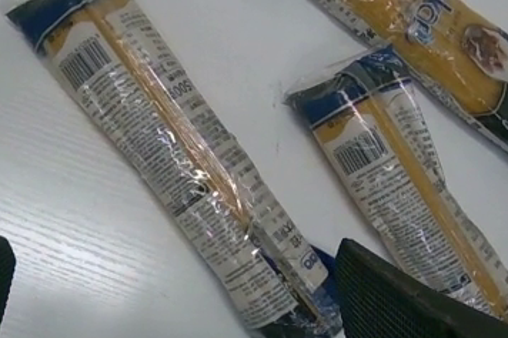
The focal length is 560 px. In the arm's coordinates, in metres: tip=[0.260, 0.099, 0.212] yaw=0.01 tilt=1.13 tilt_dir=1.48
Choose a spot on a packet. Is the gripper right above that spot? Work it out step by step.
Packet: pixel (473, 66)
Spot straight below the gripper: (114, 289)
Gap right in the picture: about 0.243 m
Gap up in the picture: about 0.158 m
Picture right, in the arm's axes = (cos(yaw), sin(yaw)) = (cos(0.01), sin(0.01)) = (1.000, 0.010)
Picture up, in the arm's axes = (-sin(yaw), cos(yaw)) = (-0.010, 1.000)
Move = gap right * picture right + gap up * picture up = 0.243 * (1.000, 0.010) + 0.158 * (-0.010, 1.000) = (0.241, 0.160) m
Target = tip + move = (0.260, 0.099) + (0.241, 0.160) = (0.501, 0.259) m
Length of the move = sqrt(0.241^2 + 0.160^2) = 0.289 m
Lined up (within 0.02 m)? 0.289 >= 0.02, so no
